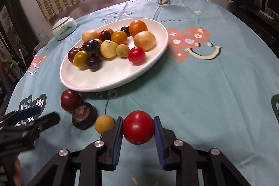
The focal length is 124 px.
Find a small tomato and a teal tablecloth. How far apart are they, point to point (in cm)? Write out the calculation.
Small tomato: pixel (138, 127), depth ≈ 10.1 cm
Teal tablecloth: pixel (211, 98), depth ≈ 15.6 cm
Gap across the image ≈ 10.7 cm
Depth gap = 15.6 - 10.1 = 5.5 cm
Distance = √(gap across the image² + depth gap²) = √(10.7² + 5.5²) = 12.0 cm
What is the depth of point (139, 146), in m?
0.144
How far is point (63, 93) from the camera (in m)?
0.187
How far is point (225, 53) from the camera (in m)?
0.195
